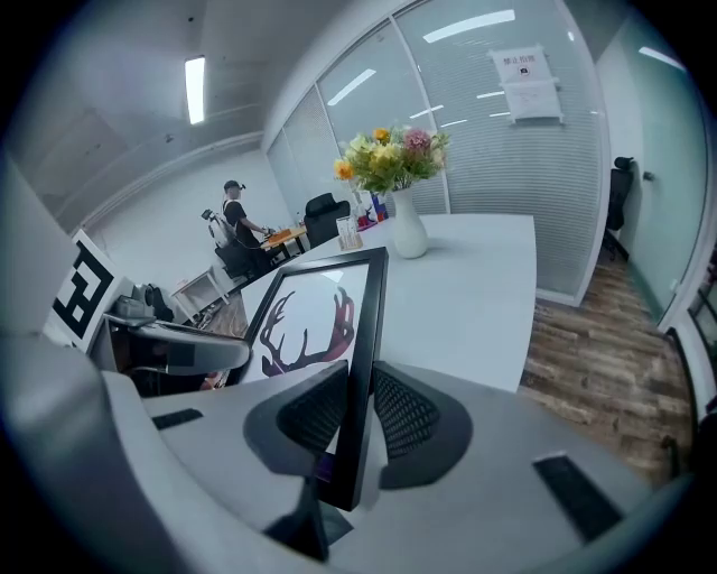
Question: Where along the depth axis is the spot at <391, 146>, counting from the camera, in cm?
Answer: Somewhere near 32.4 cm.

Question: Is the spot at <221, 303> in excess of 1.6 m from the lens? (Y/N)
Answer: Y.

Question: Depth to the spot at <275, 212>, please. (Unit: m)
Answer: Looks like 3.691 m.

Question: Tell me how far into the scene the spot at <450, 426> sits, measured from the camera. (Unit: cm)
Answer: It's roughly 4.3 cm from the lens.

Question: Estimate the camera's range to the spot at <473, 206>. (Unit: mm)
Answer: The camera is 1060 mm from the spot at <473, 206>.

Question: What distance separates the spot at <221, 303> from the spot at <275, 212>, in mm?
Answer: Somewhere around 2571 mm.

